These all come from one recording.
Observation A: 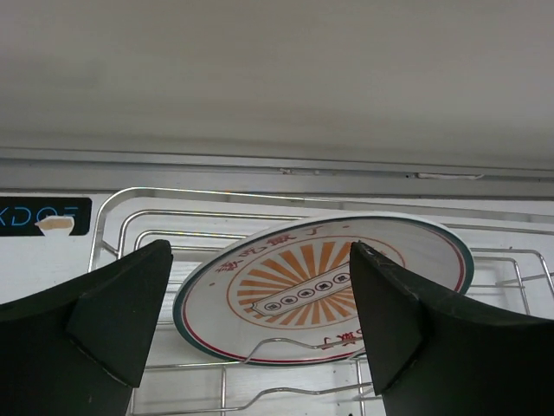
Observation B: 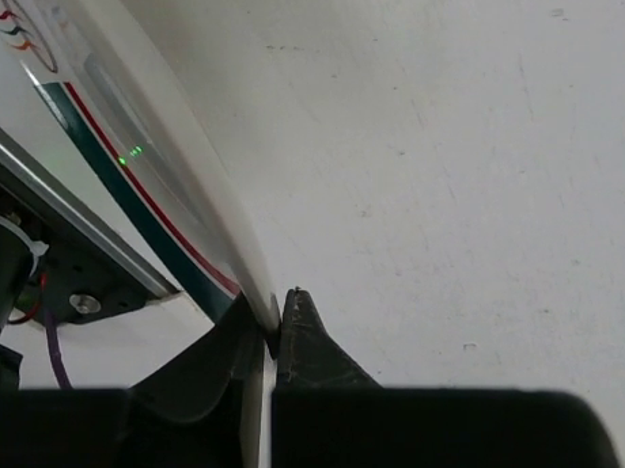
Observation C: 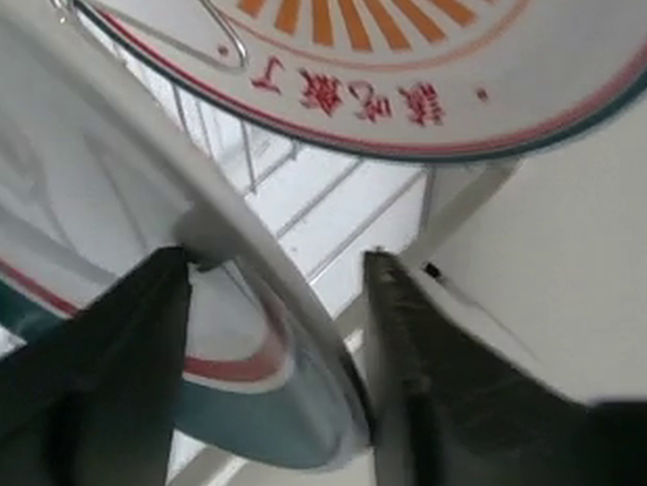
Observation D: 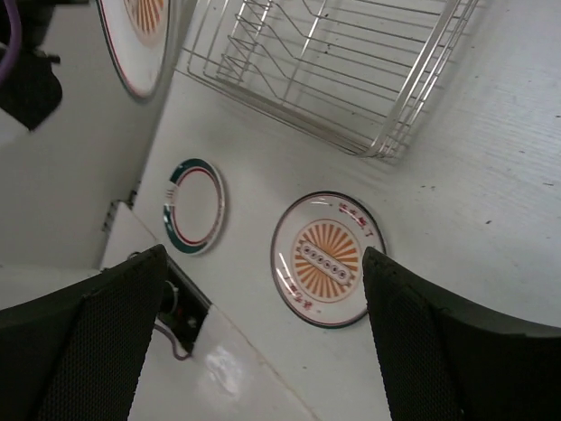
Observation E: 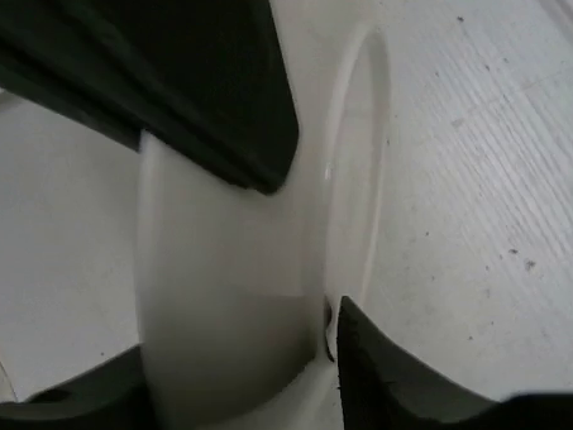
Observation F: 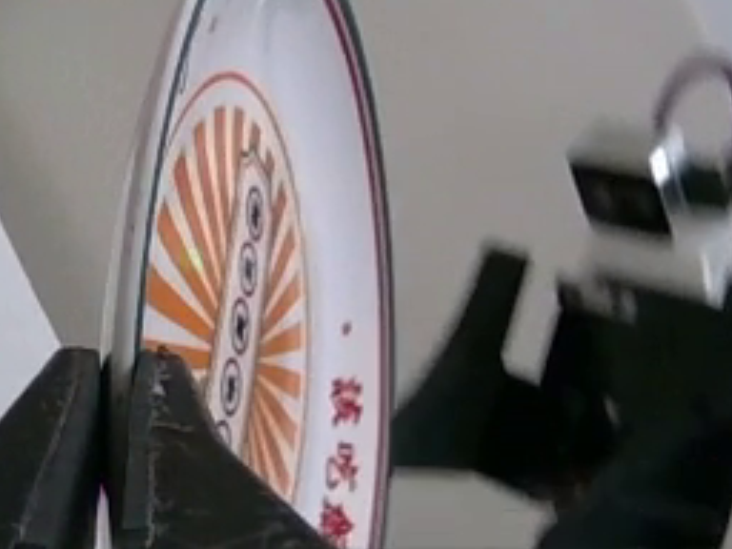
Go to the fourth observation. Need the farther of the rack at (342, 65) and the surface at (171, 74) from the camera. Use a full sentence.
Of the rack at (342, 65) and the surface at (171, 74), the one farther from the camera is the surface at (171, 74).

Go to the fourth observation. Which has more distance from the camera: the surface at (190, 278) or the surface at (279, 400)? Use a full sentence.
From the camera's viewpoint, the farther of the surface at (279, 400) and the surface at (190, 278) is the surface at (190, 278).

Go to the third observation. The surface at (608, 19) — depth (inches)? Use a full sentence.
Seen from the camera, the surface at (608, 19) lies at a depth of 7 in.

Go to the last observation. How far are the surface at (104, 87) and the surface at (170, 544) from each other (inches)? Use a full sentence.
distance from the surface at (104, 87) to the surface at (170, 544) is roughly 35 in

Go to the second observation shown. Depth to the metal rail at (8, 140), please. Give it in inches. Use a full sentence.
The distance from the camera to the metal rail at (8, 140) is 10 in.

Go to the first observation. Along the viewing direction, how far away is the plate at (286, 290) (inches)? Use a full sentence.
From the lens, the plate at (286, 290) is about 8 in away.

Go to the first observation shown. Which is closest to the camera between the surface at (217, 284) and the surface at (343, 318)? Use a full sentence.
Between the surface at (217, 284) and the surface at (343, 318), the one that comes first in depth is the surface at (217, 284).

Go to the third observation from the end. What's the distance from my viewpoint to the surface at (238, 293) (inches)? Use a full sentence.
The surface at (238, 293) has a depth from the camera of 23 in.

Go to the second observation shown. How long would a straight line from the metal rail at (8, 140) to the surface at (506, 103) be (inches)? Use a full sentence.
Taking depth into account, the metal rail at (8, 140) and the surface at (506, 103) are 9 in apart.

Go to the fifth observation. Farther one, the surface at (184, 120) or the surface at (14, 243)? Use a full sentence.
Between the surface at (14, 243) and the surface at (184, 120), the one that lies farther from the camera is the surface at (14, 243).

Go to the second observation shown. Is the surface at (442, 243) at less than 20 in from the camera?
yes

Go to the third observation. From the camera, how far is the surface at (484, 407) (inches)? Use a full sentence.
The depth of the surface at (484, 407) is 3 in.

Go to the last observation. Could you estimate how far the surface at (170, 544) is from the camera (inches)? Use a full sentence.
The estimated depth of the surface at (170, 544) from the camera is 3 in.

